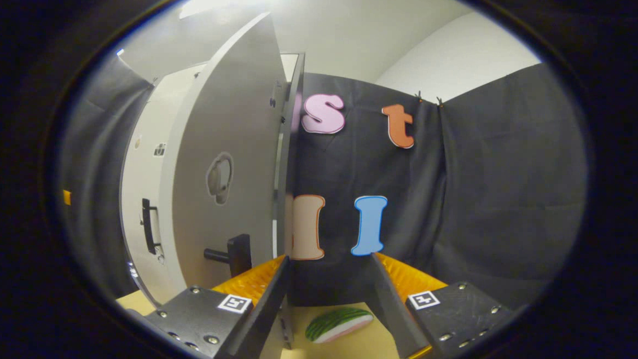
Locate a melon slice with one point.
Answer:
(340, 324)

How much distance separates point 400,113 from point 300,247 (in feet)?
2.955

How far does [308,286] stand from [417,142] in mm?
986

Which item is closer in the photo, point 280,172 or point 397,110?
point 280,172

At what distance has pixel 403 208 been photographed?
0.762m

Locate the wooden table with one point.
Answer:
(359, 352)

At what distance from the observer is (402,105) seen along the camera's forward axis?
32.33 inches

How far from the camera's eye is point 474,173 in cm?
61.4

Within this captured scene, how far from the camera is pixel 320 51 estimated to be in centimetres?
147.8

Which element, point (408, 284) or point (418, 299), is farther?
point (408, 284)

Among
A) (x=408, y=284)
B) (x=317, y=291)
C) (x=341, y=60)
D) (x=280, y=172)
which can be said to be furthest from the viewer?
(x=341, y=60)

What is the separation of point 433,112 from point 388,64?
1271 mm

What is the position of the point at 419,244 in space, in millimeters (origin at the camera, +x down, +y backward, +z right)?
(387, -748, 523)

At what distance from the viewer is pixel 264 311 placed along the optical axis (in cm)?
6.7

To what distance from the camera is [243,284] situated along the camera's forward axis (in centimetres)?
9.1

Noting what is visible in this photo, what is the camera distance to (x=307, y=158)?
0.715m

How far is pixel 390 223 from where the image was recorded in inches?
29.45

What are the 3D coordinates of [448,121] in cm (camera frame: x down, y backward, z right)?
(-40.8, -78.7, 77.6)

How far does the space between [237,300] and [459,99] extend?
125.0cm
